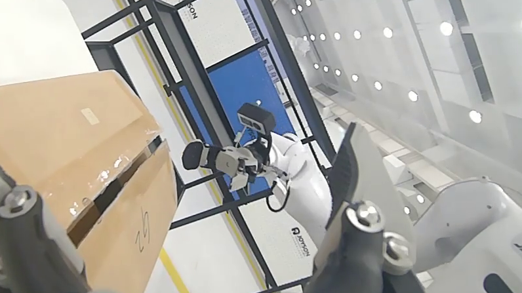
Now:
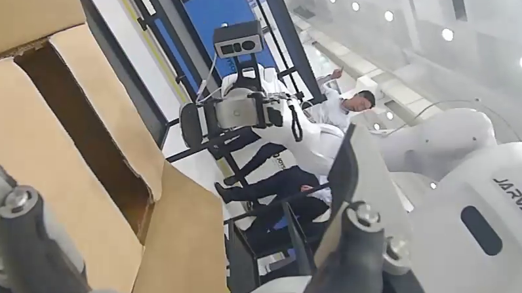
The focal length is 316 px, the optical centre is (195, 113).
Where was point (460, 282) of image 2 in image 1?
out of view
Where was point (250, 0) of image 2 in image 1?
[272, 75]
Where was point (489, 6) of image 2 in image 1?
[516, 89]
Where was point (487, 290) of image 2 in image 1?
out of view
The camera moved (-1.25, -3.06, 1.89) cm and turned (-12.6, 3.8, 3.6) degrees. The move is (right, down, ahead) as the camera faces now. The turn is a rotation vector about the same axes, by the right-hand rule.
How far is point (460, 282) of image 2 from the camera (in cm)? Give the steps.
Same point in image 1: out of view, so can't triangulate
Depth by eye ≈ 33.8 cm
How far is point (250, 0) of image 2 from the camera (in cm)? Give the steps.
Same point in image 1: (272, 75)
Lens distortion: small
Corrected for the turn = (272, 75) rotated by (12.6, -3.8, -3.6) degrees = (249, -2)
Parallax in y = -2 - 0 = -2 px, too small to triangulate
Depth by eye ≈ 298.1 cm
